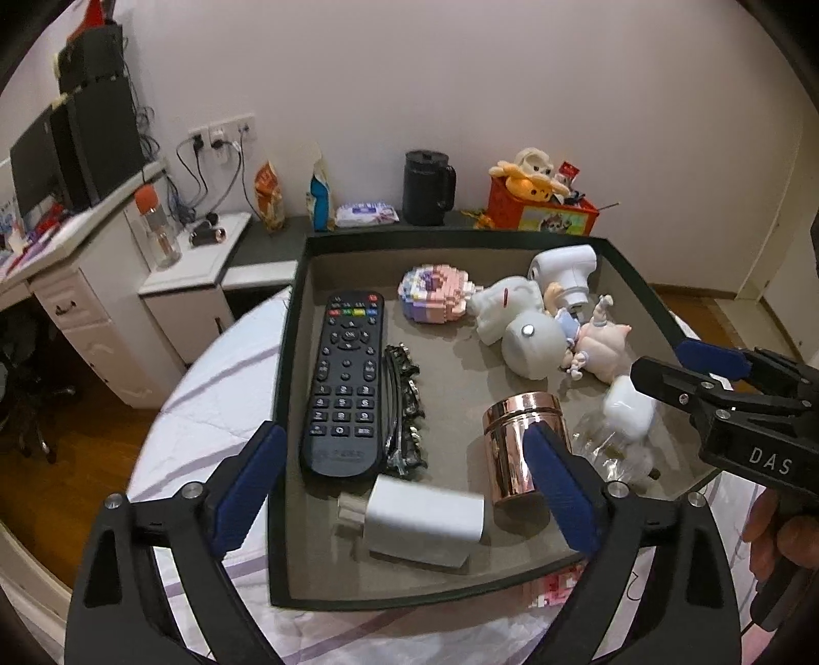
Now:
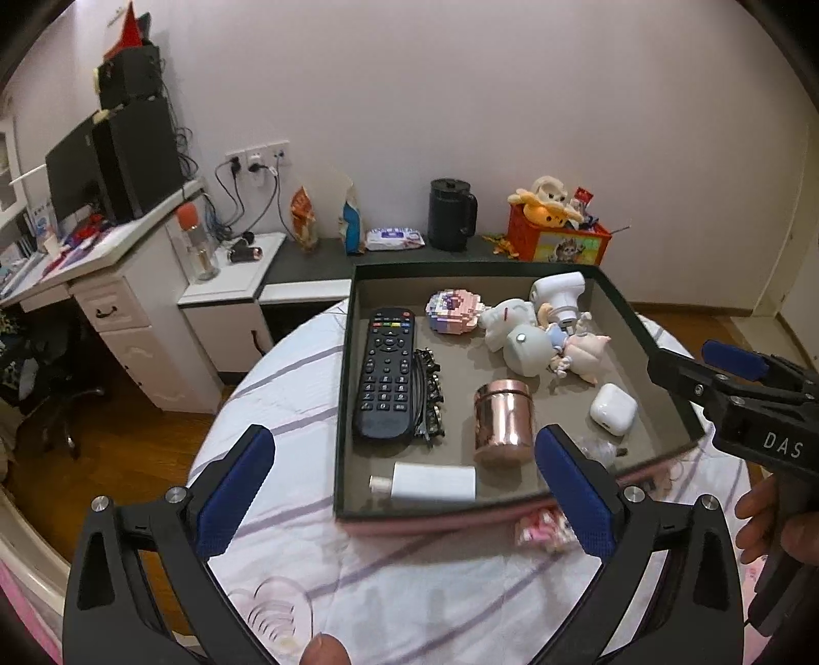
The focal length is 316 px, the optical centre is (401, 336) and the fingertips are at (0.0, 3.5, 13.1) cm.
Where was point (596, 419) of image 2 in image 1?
[610, 424]
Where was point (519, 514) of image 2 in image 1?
[533, 579]
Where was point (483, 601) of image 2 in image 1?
out of view
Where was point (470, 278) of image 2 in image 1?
[455, 250]
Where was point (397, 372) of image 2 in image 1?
[360, 379]
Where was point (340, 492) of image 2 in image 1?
[279, 559]
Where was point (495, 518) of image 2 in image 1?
[501, 587]
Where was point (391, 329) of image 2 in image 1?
[352, 319]
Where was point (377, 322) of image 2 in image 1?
[335, 309]
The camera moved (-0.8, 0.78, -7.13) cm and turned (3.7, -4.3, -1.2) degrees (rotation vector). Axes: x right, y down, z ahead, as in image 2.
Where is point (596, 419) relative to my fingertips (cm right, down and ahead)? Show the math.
Same point in image 1: (610, 424)
Lens distortion: too large to triangulate
Depth by eye ≈ 22.5 cm
Right of the camera ≈ 16.5 cm
Down from the camera ≈ 7.1 cm
Offset = (right, down, depth) - fingertips = (16.5, 7.1, 22.5) - (0.0, 3.5, 13.1) = (16.5, 3.6, 9.4) cm
Between the fingers? no
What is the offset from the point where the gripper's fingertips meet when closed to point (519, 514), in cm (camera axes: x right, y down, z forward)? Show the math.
Same point in image 1: (533, 579)
Lens distortion: too large to triangulate
Depth by eye ≈ 16.1 cm
Right of the camera ≈ 7.2 cm
Down from the camera ≈ 10.9 cm
Offset = (right, down, depth) - fingertips = (7.2, 10.9, 16.1) - (0.0, 3.5, 13.1) = (7.2, 7.4, 3.0) cm
Between the fingers? no
